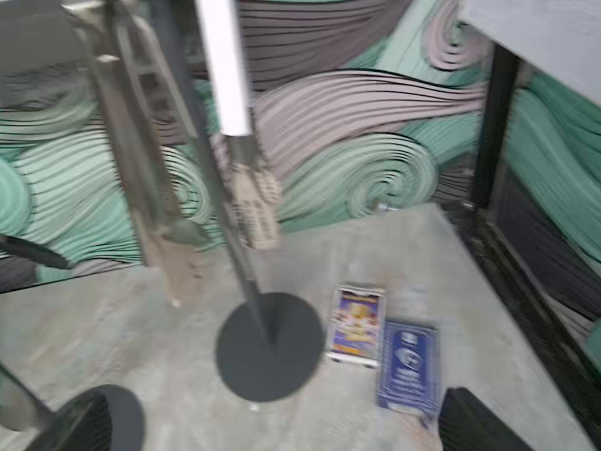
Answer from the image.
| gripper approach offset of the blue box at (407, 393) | 8.4 inches |
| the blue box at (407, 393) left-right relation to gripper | right |
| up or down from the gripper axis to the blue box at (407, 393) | down |
